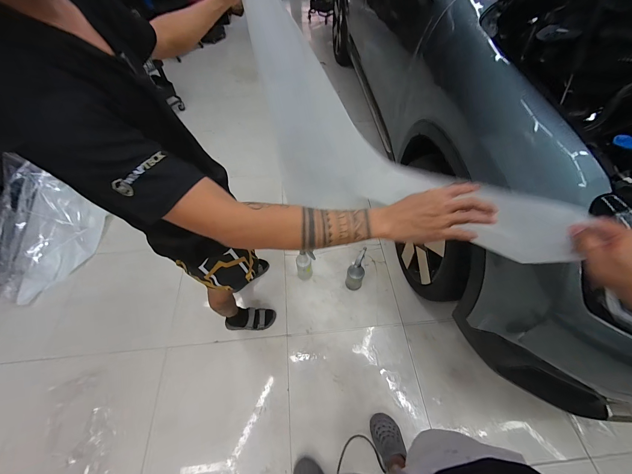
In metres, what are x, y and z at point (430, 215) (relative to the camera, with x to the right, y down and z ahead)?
(0.161, -0.031, 0.377)

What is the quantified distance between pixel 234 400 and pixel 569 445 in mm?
1412

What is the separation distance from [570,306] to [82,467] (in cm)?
185.2

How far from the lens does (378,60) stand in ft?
5.82

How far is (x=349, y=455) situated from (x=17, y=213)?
6.430ft

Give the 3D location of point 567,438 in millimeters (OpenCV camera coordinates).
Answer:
(1004, 807, 1073)

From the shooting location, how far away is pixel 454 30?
1.15 metres

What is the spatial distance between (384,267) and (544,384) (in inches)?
31.53

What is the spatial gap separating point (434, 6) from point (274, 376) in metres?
1.76

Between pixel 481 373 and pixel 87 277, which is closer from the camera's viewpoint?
pixel 481 373

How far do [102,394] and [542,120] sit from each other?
2.08 metres

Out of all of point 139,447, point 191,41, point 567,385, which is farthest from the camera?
point 139,447

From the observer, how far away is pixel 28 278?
1.49 m

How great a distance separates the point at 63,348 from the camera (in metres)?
1.38

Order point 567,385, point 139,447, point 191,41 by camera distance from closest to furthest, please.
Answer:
point 191,41, point 567,385, point 139,447

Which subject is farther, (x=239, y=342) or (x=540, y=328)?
(x=239, y=342)

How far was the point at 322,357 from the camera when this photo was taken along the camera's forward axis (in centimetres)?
130.5

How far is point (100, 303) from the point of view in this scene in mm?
1477

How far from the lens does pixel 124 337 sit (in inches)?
56.59

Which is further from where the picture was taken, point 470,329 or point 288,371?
point 288,371

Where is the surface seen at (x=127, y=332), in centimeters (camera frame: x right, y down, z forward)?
(-101.6, 51.8, 144.8)

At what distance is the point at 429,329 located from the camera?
1339 mm

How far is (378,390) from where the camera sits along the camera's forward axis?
1245mm
